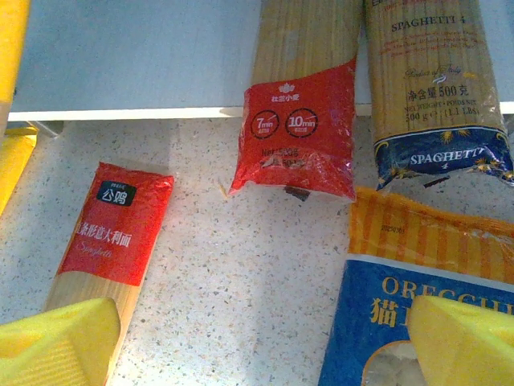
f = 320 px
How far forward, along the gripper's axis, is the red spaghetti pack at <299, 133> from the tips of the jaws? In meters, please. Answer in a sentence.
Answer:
Moving straight along its axis, the tool tip reaches the level of the red spaghetti pack at <299, 133> after 0.130 meters.
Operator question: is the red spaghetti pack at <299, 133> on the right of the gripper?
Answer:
Yes
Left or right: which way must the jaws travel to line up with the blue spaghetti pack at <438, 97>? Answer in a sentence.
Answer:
The side of the gripper that the blue spaghetti pack at <438, 97> is on is the right.
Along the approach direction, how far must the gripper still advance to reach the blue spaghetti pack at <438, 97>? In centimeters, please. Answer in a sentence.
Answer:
Only counting the approach direction, the blue spaghetti pack at <438, 97> is forward of the fingertip plane by 13.1 centimeters.
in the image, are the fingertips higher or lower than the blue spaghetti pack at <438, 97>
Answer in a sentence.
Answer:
The fingertips are lower in the image.
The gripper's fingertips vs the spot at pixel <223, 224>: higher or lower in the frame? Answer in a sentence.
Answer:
In the frame, the gripper's fingertips appear lower than the spot at pixel <223, 224>.
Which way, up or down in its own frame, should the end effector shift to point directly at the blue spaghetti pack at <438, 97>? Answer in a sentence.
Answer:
In the gripper frame, the vertical direction toward the blue spaghetti pack at <438, 97> is up.
